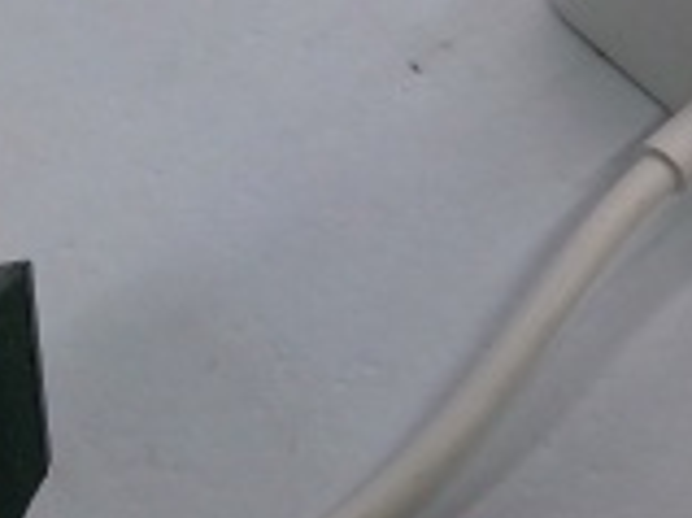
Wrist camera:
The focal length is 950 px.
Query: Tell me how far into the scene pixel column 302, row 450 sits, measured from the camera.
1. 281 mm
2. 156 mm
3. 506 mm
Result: 2.
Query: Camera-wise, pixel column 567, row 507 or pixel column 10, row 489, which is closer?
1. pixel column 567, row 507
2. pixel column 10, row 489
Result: 2.
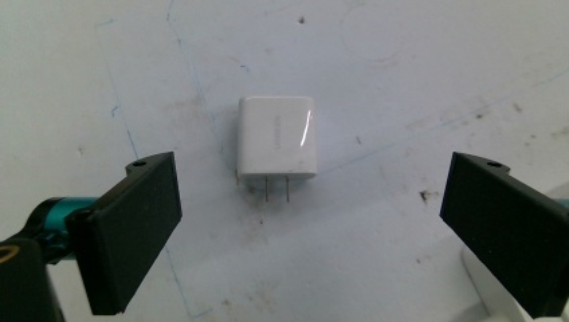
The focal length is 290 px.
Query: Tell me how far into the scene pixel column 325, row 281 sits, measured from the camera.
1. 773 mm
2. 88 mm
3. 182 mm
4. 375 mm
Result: 3.
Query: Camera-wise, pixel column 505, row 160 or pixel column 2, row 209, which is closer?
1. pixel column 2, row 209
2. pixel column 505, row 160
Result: 1.
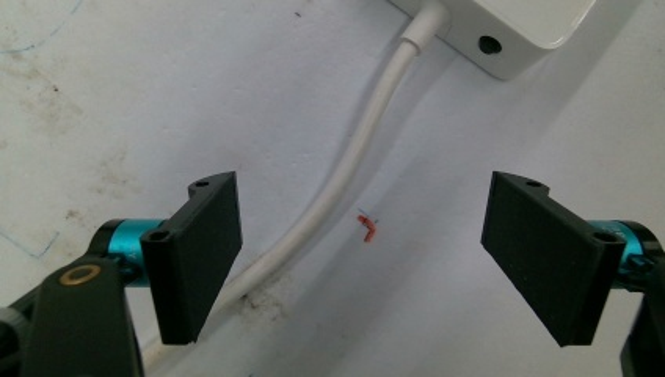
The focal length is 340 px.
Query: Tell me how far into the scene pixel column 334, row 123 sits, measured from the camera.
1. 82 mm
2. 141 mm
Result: 2.
